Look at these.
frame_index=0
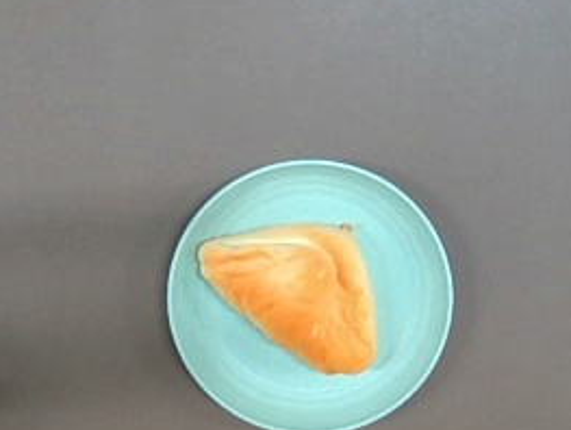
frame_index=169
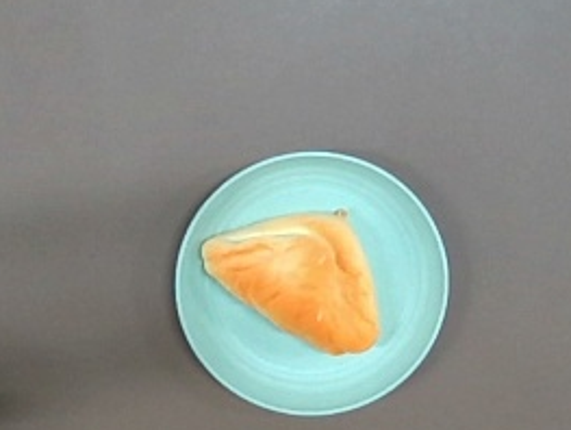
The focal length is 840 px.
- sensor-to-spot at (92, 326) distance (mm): 639
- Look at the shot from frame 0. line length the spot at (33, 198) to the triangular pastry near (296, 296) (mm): 204
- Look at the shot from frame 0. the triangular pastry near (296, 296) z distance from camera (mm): 561
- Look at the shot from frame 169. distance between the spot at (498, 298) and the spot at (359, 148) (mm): 158
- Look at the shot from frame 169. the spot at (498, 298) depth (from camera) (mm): 639
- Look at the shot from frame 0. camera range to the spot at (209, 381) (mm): 603
